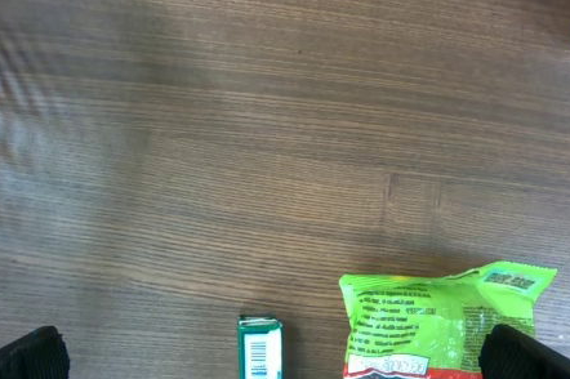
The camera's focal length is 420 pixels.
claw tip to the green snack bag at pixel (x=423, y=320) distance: 17.2 centimetres.
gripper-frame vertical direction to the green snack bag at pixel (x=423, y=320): Down.
